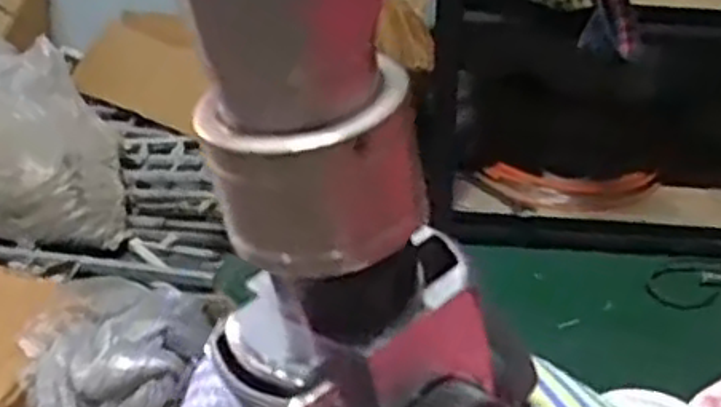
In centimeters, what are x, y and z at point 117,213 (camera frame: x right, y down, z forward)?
(-33.8, 1.5, 131.8)

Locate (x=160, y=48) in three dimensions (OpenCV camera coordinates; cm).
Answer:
(-34.1, -26.4, 162.2)

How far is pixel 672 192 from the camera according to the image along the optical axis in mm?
1356

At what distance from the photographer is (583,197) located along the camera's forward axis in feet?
4.369

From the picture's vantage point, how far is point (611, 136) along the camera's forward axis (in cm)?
156.1

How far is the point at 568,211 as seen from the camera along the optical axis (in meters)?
1.326

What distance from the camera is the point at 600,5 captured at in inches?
41.84

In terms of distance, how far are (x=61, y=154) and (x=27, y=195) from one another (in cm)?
7.5

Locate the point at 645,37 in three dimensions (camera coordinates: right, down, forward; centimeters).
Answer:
(36.5, -21.3, 115.4)

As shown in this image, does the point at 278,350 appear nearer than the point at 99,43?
Yes

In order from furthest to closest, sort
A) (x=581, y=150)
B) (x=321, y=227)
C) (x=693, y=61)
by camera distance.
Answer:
(x=581, y=150), (x=693, y=61), (x=321, y=227)

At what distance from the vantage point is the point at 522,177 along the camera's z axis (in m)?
1.344

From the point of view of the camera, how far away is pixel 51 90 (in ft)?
4.507

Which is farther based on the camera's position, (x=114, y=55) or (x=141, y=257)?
(x=114, y=55)

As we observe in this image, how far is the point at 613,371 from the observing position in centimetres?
142.3

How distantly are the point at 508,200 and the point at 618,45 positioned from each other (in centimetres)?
32.7

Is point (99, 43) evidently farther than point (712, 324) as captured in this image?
Yes

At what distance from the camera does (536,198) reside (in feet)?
4.358

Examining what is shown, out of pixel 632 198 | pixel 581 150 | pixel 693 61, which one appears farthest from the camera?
pixel 581 150

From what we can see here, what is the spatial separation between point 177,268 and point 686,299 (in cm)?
71.8

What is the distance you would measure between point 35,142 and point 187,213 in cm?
22.5

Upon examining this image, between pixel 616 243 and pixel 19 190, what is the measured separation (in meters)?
0.843

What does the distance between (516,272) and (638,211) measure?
0.207m
